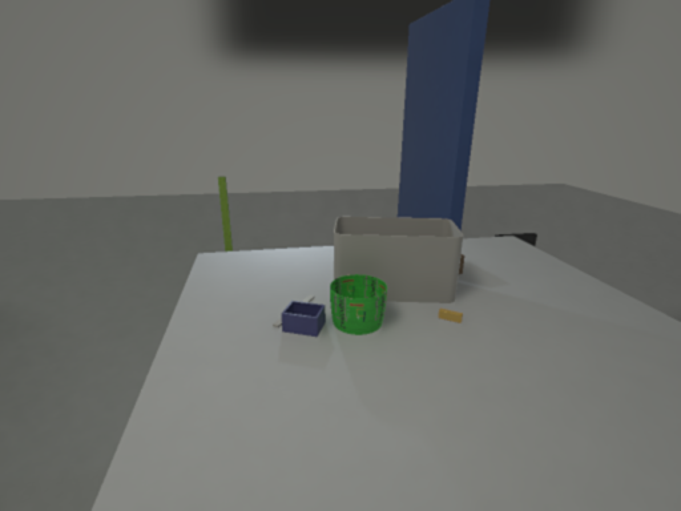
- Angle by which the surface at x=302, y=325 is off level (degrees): 90°
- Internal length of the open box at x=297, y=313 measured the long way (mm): 68 millimetres
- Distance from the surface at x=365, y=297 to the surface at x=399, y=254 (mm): 126 millimetres
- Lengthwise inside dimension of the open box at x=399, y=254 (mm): 293 millimetres
